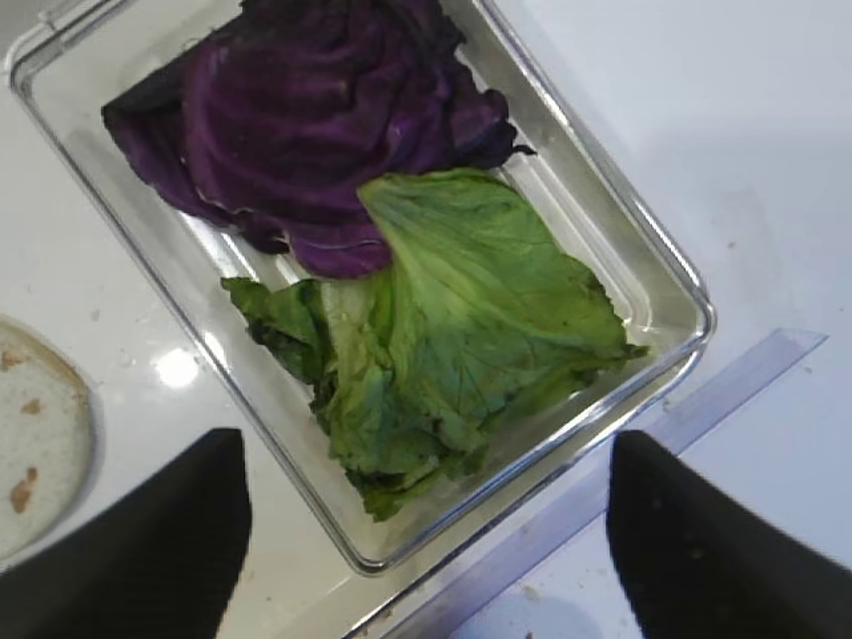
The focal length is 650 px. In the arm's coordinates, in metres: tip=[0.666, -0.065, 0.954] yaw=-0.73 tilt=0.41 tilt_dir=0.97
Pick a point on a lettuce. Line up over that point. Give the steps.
Lettuce: at (424, 356)
Where the gripper would land: (440, 411)
Offset right in the image ≈ -0.005 m
Offset up in the image ≈ 0.017 m
Image right, in the arm's axes = (cos(yaw), sin(yaw)) = (cos(-0.73), sin(-0.73)) = (0.745, -0.667)
Image up, in the arm's axes = (-sin(yaw), cos(yaw)) = (0.667, 0.745)
Move = offset right × image right + offset up × image up = -0.005 × (0.745, -0.667) + 0.017 × (0.667, 0.745) = (0.008, 0.016) m
Goal = tip + move = (0.666, -0.065) + (0.008, 0.016) = (0.674, -0.049) m
Distance to move = √(0.008² + 0.016²) = 0.018 m
Lined up already (within 0.02 m)? 0.018 < 0.02, so yes
